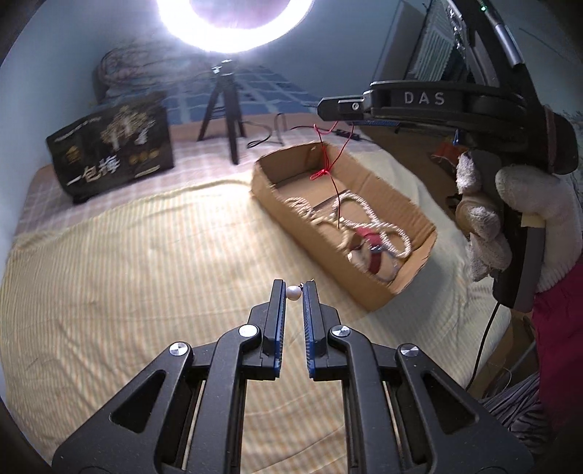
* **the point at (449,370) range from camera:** 8.6 inches.
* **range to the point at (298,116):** 24.4 inches.
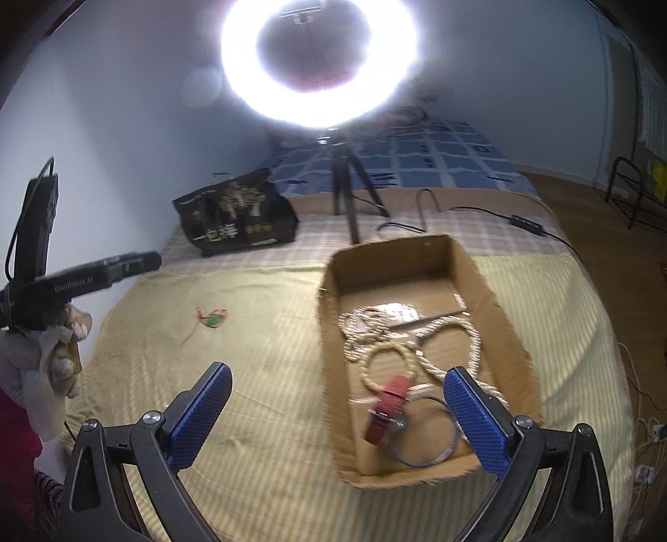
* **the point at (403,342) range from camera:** 11.0 inches.
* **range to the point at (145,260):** 7.0 inches.
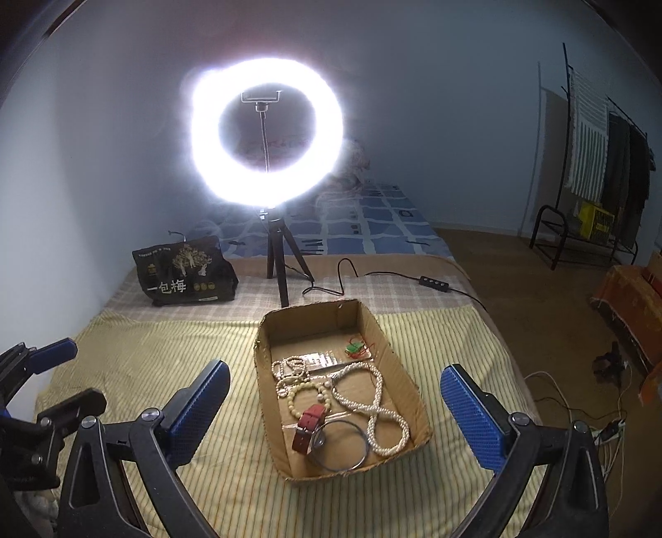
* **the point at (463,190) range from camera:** 63.1 inches.
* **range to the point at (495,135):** 51.6 inches.
